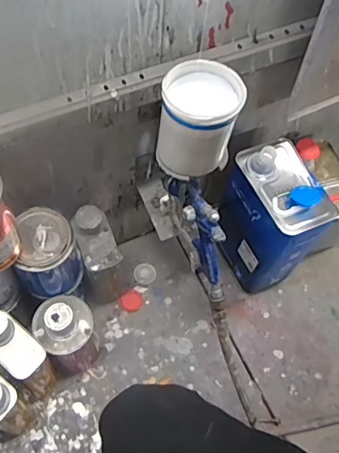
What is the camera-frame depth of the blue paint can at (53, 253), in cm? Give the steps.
Opposite edges: (43, 206), (43, 300)
Real size parallel to the image plane ~ 15.4 cm
Apparent size = 300 - 206 = 94 px
Focal length ~ 460 px
Distance = focal length * real size / apparent size = 460 * 15.4 / 94 = 75.4 cm
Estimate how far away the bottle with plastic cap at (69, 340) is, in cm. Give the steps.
Opposite edges: (64, 294), (64, 376)
Real size parallel to the image plane ~ 14.2 cm
Apparent size = 376 - 294 = 82 px
Distance = focal length * real size / apparent size = 460 * 14.2 / 82 = 79.7 cm
